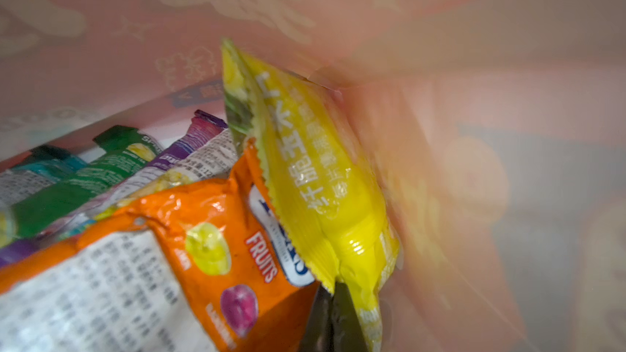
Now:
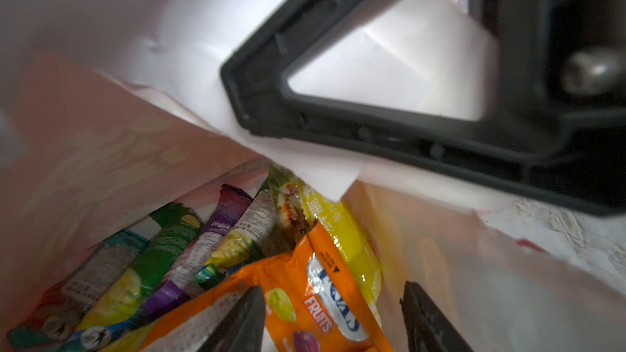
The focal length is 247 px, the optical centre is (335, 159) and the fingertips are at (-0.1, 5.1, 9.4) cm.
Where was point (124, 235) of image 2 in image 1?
[53, 161]
